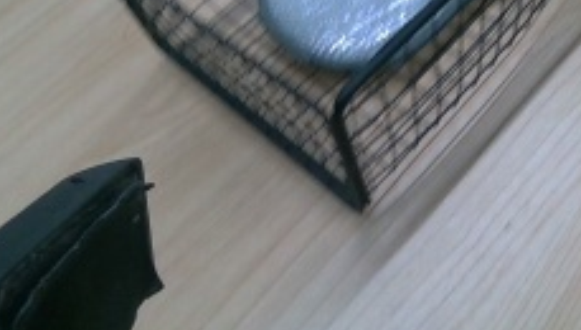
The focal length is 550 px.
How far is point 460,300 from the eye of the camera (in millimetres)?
201

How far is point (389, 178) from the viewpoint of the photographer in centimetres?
23.1

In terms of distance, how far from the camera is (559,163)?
214 millimetres

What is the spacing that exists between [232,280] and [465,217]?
98mm

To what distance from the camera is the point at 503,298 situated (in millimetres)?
197

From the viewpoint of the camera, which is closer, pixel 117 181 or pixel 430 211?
pixel 117 181

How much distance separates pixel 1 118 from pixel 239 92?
0.136 metres

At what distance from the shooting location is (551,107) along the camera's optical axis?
0.739ft

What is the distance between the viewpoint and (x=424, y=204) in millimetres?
221

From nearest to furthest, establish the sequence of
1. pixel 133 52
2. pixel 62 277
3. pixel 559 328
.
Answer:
pixel 62 277, pixel 559 328, pixel 133 52

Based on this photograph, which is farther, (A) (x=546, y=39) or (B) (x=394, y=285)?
(A) (x=546, y=39)

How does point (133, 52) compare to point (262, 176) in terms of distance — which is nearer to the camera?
point (262, 176)

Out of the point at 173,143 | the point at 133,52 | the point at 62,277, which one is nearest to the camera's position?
the point at 62,277

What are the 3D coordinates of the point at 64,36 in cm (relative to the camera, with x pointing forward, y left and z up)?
(32.3, 12.7, 7.3)

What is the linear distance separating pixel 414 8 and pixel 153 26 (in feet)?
0.424

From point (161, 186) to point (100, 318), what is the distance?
0.184 m

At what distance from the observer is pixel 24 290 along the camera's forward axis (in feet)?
0.210

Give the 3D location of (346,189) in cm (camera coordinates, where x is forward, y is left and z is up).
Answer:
(22.7, -2.4, -1.0)

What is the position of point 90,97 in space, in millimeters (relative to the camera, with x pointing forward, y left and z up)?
(296, 103, 35)

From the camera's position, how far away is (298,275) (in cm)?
22.2

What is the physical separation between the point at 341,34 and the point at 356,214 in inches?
3.12

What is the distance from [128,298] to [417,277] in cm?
14.5

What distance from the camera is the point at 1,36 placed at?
0.337m
